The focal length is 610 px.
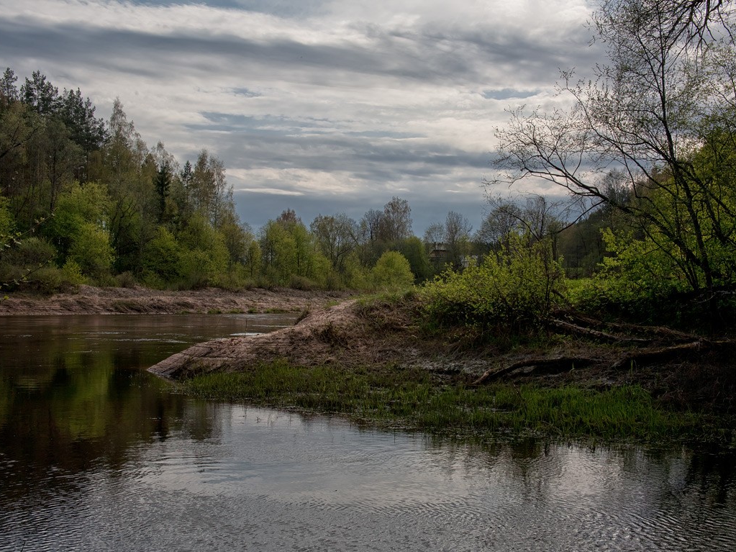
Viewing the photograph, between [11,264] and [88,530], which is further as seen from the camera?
[11,264]

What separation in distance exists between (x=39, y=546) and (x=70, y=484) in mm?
1909

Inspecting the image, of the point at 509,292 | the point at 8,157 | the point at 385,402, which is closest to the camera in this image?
the point at 385,402

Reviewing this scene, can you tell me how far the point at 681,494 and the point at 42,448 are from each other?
905 centimetres

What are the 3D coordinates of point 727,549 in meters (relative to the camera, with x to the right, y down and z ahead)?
(3.46, 2.63, 5.80)

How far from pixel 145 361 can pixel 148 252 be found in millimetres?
62958

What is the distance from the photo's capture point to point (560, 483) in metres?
7.79

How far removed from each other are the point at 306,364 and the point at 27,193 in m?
67.3

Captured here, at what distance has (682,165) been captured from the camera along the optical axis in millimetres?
14020

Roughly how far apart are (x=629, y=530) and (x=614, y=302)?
12474 mm

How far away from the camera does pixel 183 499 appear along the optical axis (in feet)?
24.1

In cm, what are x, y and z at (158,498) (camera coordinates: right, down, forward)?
(-247, 263, 735)

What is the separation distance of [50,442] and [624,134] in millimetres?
13621

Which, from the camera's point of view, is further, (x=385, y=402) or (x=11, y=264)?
(x=11, y=264)

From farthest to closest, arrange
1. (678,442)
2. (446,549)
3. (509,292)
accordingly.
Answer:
(509,292)
(678,442)
(446,549)

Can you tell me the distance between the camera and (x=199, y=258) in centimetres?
7905

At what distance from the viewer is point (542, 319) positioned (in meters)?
16.9

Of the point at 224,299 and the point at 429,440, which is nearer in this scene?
the point at 429,440

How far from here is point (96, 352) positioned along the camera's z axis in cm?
2349

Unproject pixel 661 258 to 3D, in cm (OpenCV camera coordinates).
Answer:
(764, -47, 1572)

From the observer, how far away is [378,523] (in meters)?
6.60

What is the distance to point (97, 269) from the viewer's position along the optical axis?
66.8 meters

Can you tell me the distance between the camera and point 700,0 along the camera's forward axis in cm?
1022
